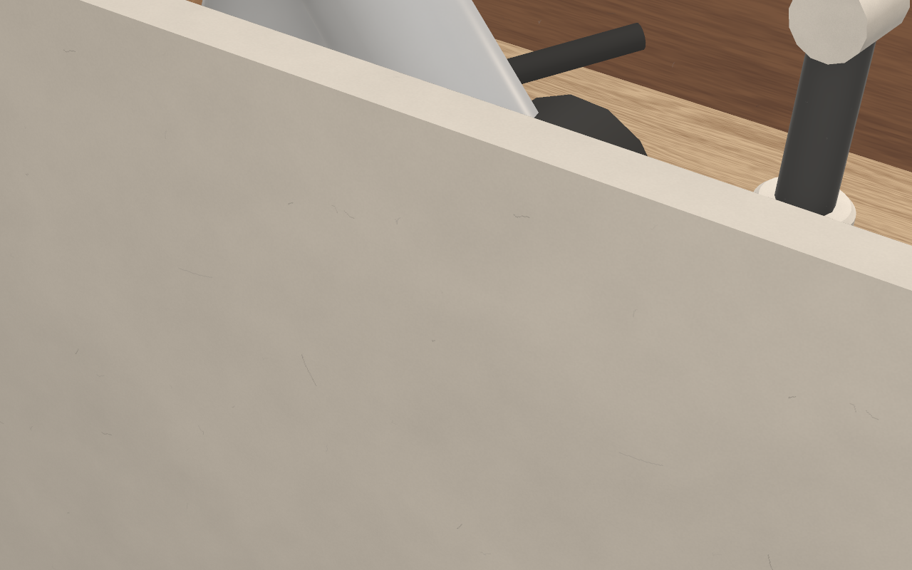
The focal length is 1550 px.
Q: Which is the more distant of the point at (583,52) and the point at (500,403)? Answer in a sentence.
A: The point at (583,52) is deeper.
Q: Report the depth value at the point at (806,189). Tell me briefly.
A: About 107.0 cm from the camera.
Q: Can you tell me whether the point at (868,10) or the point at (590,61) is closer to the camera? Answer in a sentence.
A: That's the point at (868,10).
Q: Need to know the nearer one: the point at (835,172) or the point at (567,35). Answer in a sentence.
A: The closer one is the point at (835,172).
